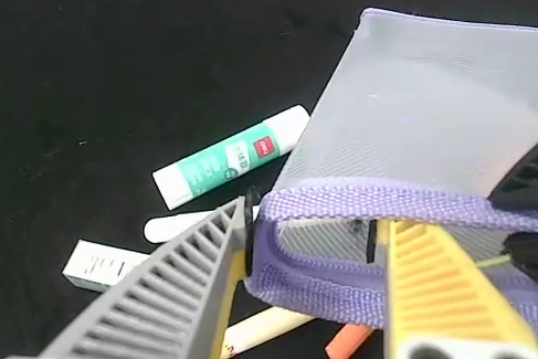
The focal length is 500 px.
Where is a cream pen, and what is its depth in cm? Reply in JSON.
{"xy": [267, 325], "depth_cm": 21.5}
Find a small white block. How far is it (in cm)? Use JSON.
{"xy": [101, 264], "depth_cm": 22.9}
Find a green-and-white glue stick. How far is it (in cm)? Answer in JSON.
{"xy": [231, 158], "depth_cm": 26.2}
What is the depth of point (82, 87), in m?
0.317
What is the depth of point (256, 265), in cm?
13.2
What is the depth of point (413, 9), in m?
0.348
